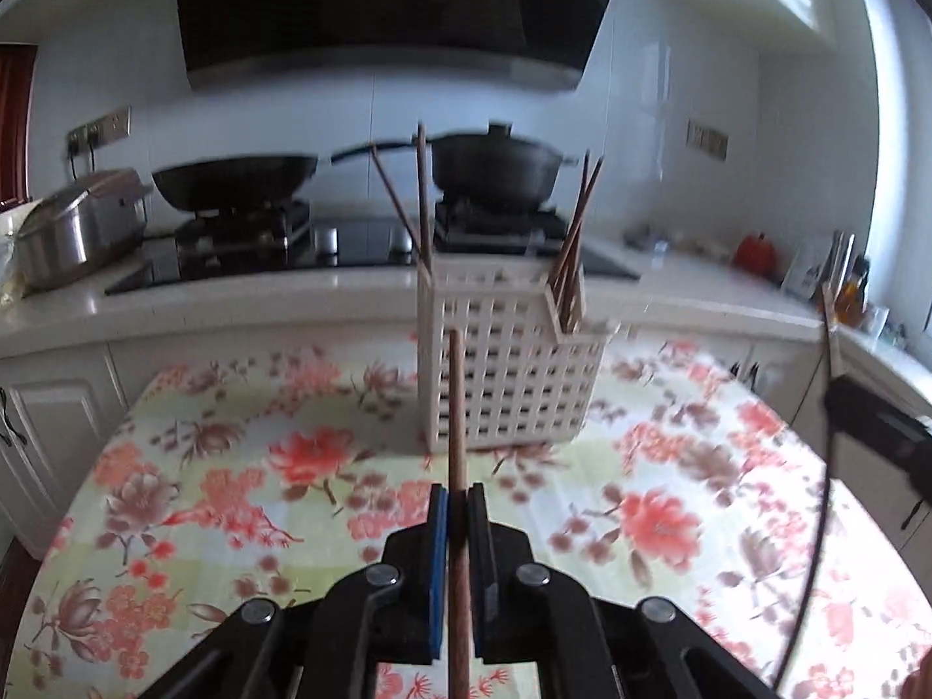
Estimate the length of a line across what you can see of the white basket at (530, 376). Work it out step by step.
True size ≈ 16.5 cm
Edges: (517, 258), (517, 444)
Size in pixels = 444 - 258 = 186 px
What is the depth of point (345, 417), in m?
0.38
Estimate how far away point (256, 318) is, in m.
0.41
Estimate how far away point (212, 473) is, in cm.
29.6
